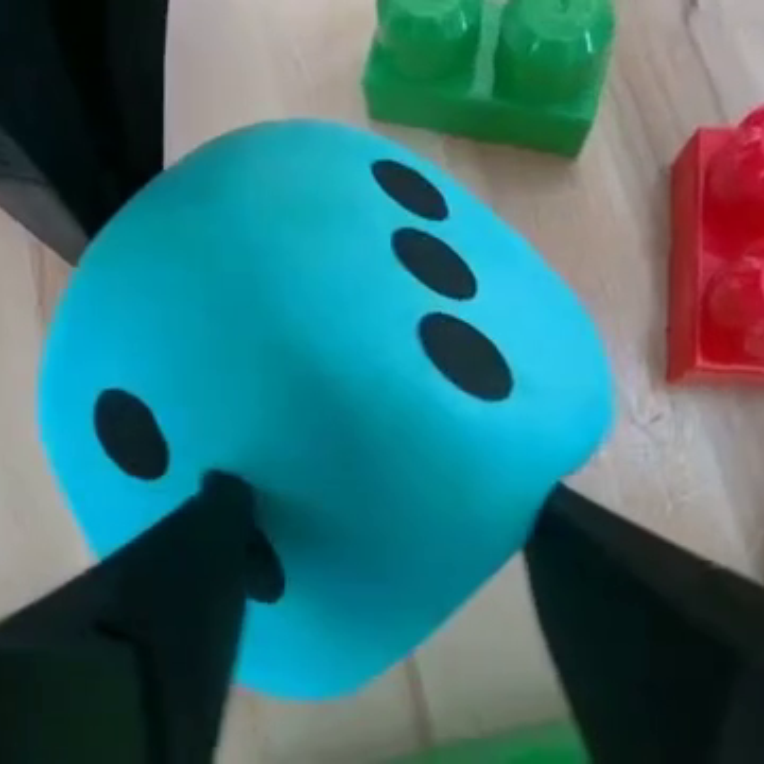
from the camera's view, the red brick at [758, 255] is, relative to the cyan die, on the right.
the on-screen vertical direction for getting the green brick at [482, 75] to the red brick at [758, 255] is down
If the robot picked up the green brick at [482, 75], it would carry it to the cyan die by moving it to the left in the frame.
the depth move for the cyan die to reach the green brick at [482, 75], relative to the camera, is farther
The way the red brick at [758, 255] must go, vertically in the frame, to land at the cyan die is down.
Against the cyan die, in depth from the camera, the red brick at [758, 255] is farther.
